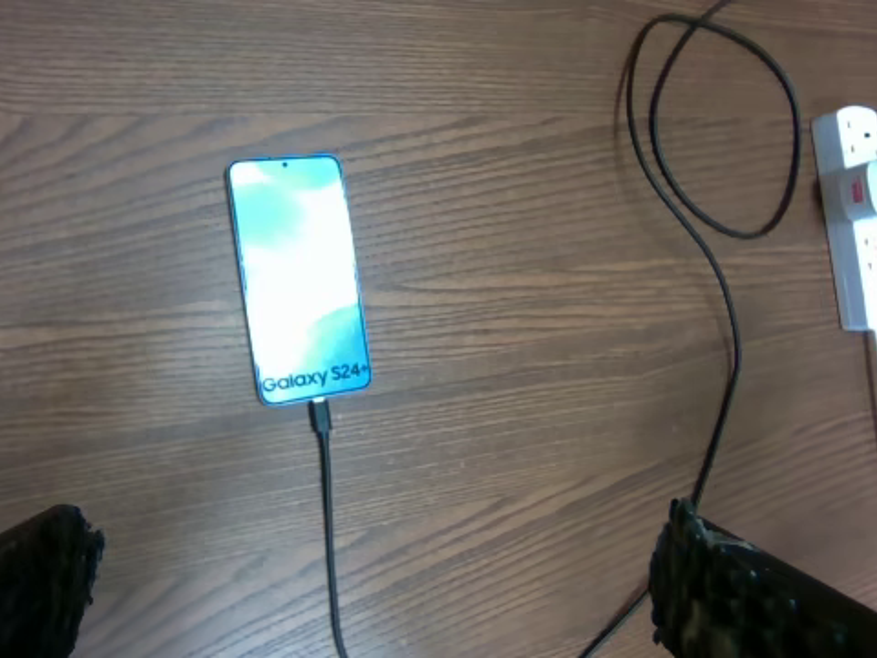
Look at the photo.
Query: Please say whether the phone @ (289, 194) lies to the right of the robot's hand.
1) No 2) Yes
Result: 1) No
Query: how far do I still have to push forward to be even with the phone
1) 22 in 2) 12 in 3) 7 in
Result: 2) 12 in
